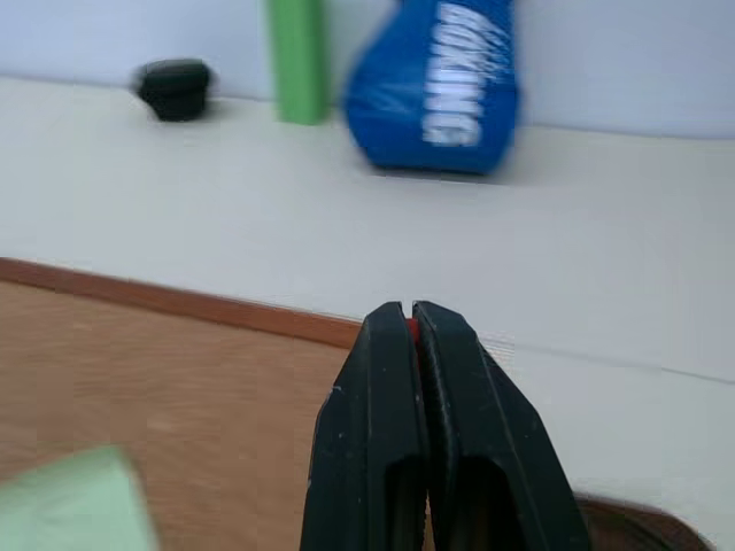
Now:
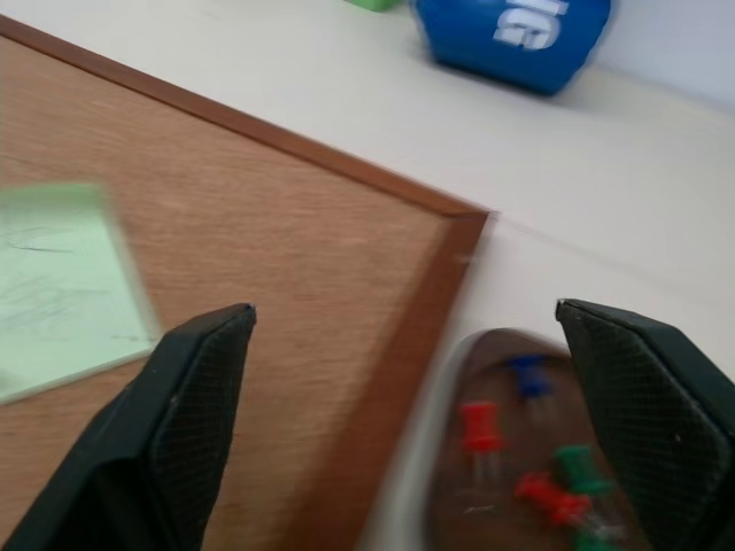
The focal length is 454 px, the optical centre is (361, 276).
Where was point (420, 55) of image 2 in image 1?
[360, 162]
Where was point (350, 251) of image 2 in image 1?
hidden
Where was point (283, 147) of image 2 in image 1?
[250, 326]
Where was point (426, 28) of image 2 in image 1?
[360, 144]
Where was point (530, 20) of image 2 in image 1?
[450, 121]
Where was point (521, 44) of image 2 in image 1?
[451, 142]
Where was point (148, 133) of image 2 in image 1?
[124, 347]
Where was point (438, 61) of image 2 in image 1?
[378, 165]
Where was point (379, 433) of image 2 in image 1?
out of view
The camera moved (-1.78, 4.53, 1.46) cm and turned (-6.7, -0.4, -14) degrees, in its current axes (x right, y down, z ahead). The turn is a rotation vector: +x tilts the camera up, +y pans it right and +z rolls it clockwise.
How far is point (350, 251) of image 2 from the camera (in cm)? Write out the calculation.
In image 1: hidden, so can't triangulate
Depth by eye ≈ 17.0 cm
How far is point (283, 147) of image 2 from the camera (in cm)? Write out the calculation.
In image 1: (250, 326)
Lens distortion: small
Without the rotation = (250, 326) rotated by (6.7, 0.4, 14) degrees = (251, 245)
Parallax in y = 245 - 147 = 98 px
Pixels from centre = 245 - 276 = -31 px
Depth = (focal length · move down - pixels from centre · move ahead) / parallax = (454 · 4.53 - (-31) · 1.46) / 98 = (2056.62 - (-45.26)) / 98 = 2101.88 / 98 = 21.4 cm
